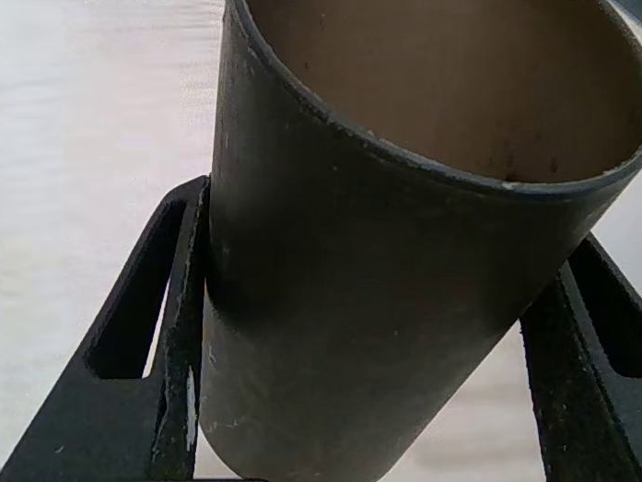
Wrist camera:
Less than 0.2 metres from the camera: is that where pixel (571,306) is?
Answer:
yep
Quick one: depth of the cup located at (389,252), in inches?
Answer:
Roughly 3.3 inches.
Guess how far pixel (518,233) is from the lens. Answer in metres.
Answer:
Maybe 0.081 metres.
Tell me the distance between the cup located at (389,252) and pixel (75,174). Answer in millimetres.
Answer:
~221 millimetres
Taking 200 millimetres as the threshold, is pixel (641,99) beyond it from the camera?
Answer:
nope
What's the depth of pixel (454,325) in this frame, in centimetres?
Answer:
About 9.8 centimetres.
